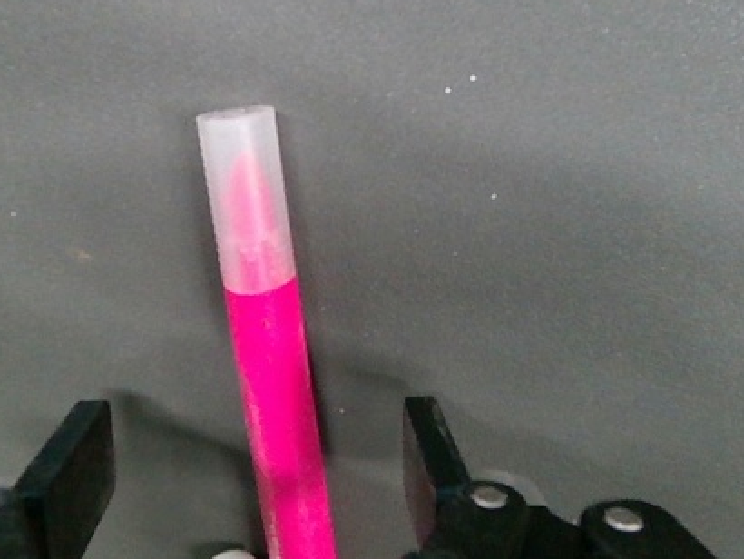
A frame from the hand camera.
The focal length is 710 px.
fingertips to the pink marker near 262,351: 1.4 inches
